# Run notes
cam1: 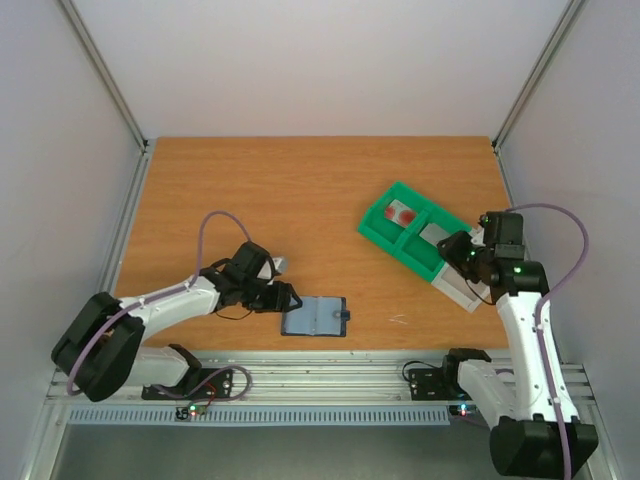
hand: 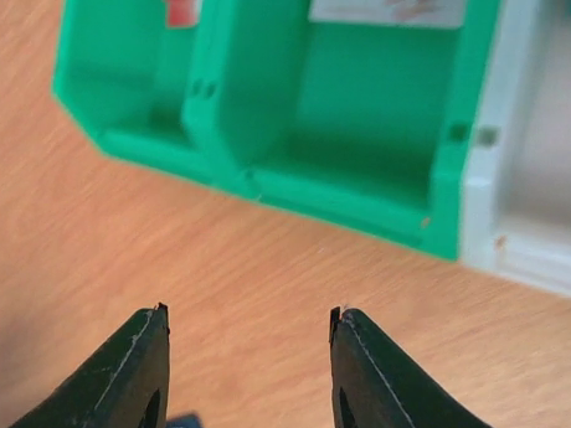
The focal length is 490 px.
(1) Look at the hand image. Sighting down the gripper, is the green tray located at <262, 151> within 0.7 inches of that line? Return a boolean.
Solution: False
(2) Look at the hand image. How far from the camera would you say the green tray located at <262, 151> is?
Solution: 11 inches.
